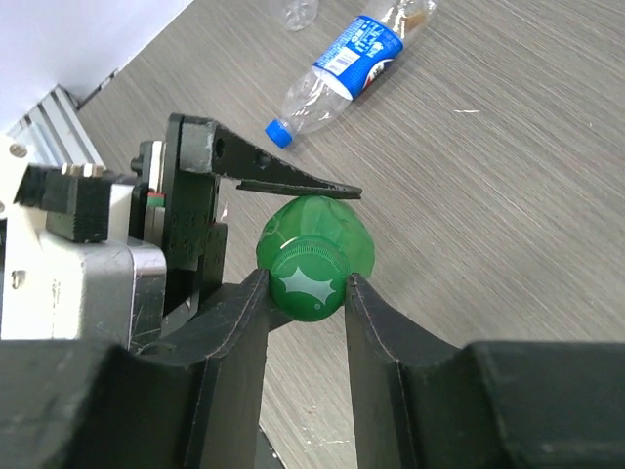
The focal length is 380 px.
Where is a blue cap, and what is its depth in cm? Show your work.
Location: (278, 134)
Edges: (270, 124), (288, 144)
Size in the image = √((288 − 270)² + (144 − 124)²) = 27 px
True size ≈ 3.0 cm
Depth = focal length × true size / size in the image = 380 × 3.0 / 27 = 42.2 cm
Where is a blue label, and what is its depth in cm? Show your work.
Location: (365, 49)
Edges: (337, 78), (386, 27)
Size in the image = √((386 − 337)² + (78 − 27)²) = 71 px
True size ≈ 7.4 cm
Depth = focal length × true size / size in the image = 380 × 7.4 / 71 = 39.6 cm
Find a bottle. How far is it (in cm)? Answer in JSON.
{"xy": [389, 24], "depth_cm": 40.3}
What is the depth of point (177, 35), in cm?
55.9
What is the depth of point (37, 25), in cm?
53.0
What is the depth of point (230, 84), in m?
0.51
